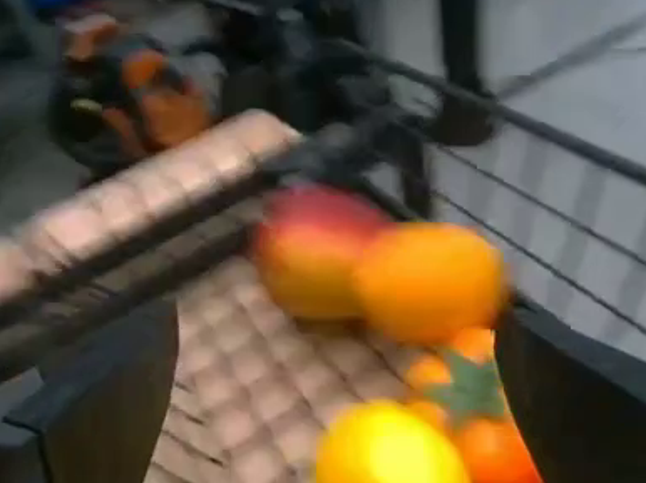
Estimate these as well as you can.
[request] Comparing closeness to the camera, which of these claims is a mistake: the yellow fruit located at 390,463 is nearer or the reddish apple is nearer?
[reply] the reddish apple is nearer
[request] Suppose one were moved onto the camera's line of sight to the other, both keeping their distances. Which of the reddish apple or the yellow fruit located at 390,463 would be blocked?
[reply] the reddish apple
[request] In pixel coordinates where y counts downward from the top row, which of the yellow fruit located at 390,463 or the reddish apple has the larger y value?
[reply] the yellow fruit
